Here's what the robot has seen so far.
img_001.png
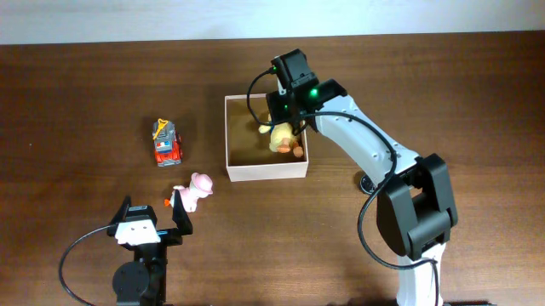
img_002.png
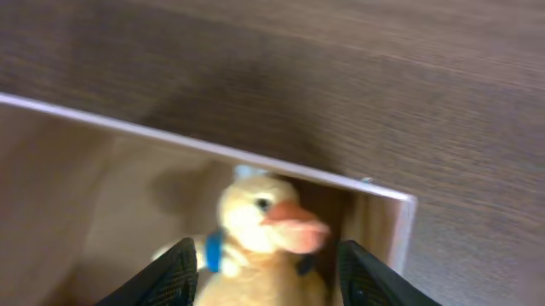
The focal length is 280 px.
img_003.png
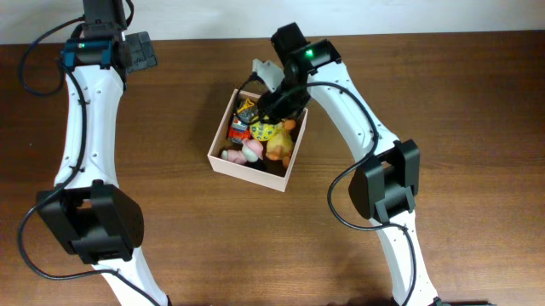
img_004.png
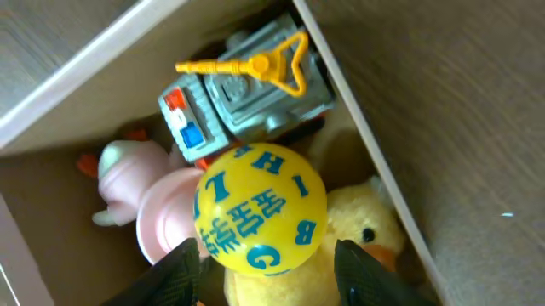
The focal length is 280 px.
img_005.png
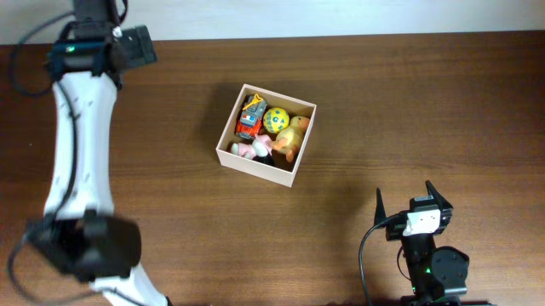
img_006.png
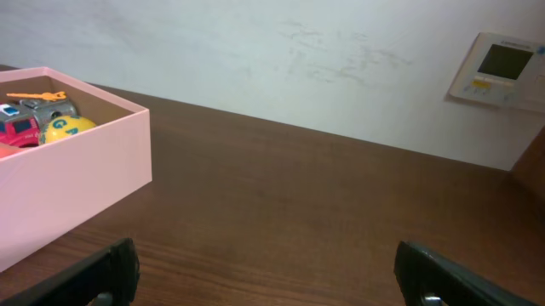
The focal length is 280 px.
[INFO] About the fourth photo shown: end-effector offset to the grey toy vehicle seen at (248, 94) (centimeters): left 1.0, then up 4.3, then forward 5.0
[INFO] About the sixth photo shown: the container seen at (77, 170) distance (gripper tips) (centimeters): 24.9
